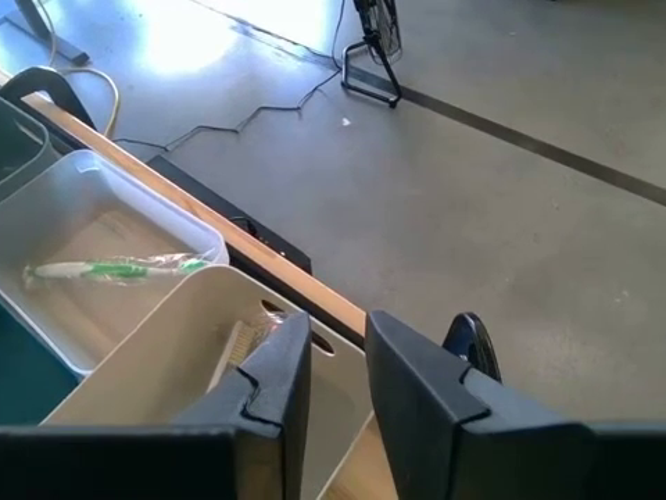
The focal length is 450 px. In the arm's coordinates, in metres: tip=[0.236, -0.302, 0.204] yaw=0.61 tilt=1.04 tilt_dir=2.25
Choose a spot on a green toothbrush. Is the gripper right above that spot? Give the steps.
Green toothbrush: pixel (106, 271)
Spot straight below the gripper: (356, 493)
Error right in the image ~ -0.190 m
Error up in the image ~ 0.156 m
Image right, in the arm's axes = (cos(yaw), sin(yaw)) = (cos(0.61), sin(0.61)) = (0.820, 0.573)
Image up, in the arm's axes = (-sin(yaw), cos(yaw)) = (-0.573, 0.820)
Move = error right * image right + error up * image up = -0.190 * (0.820, 0.573) + 0.156 * (-0.573, 0.820) = (-0.245, 0.019) m
Goal = tip + move = (0.236, -0.302) + (-0.245, 0.019) = (-0.009, -0.283) m
Distance to move = sqrt((-0.245)**2 + 0.019**2) = 0.246 m
Lined up (within 0.02 m)? 0.246 >= 0.02, so no
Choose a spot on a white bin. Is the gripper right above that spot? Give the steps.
White bin: pixel (17, 221)
Spot straight below the gripper: (356, 493)
Error right in the image ~ -0.265 m
Error up in the image ~ 0.191 m
Image right, in the arm's axes = (cos(yaw), sin(yaw)) = (cos(0.61), sin(0.61)) = (0.820, 0.573)
Image up, in the arm's axes = (-sin(yaw), cos(yaw)) = (-0.573, 0.820)
Move = error right * image right + error up * image up = -0.265 * (0.820, 0.573) + 0.191 * (-0.573, 0.820) = (-0.327, 0.005) m
Goal = tip + move = (0.236, -0.302) + (-0.327, 0.005) = (-0.091, -0.297) m
Distance to move = sqrt((-0.327)**2 + 0.005**2) = 0.327 m
Lined up (within 0.02 m)? 0.327 >= 0.02, so no
